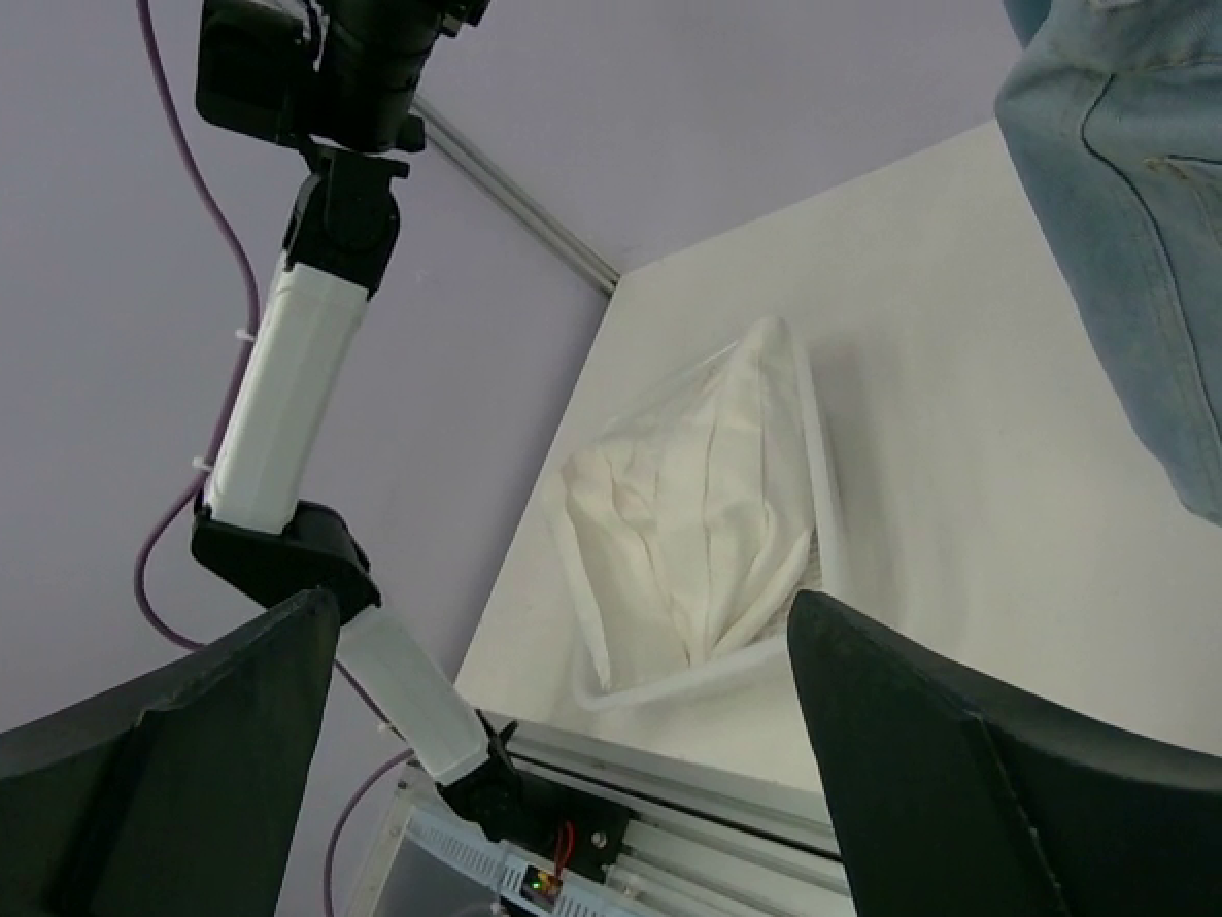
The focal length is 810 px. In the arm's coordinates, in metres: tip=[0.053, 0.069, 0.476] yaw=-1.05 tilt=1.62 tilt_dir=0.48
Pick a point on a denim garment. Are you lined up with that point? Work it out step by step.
Denim garment: pixel (1109, 104)
Spot straight below the gripper: right of the picture
Offset right in the picture: about 0.153 m, after correcting for the viewing angle (in raw pixels, the point is left of the landing spot)
Offset up in the picture: about 0.242 m
Picture right, in the arm's axes = (cos(yaw), sin(yaw)) = (cos(-1.05), sin(-1.05)) = (0.498, -0.867)
Picture up, in the arm's axes = (-sin(yaw), cos(yaw)) = (0.867, 0.498)
Move = offset right * picture right + offset up * picture up = 0.153 * (0.498, -0.867) + 0.242 * (0.867, 0.498) = (0.286, -0.012) m
New position = tip + move = (0.053, 0.069) + (0.286, -0.012) = (0.339, 0.057) m
Length of the move = sqrt(0.286^2 + (-0.012)^2) = 0.286 m
Lined up (within 0.02 m)? 0.286 >= 0.02, so no
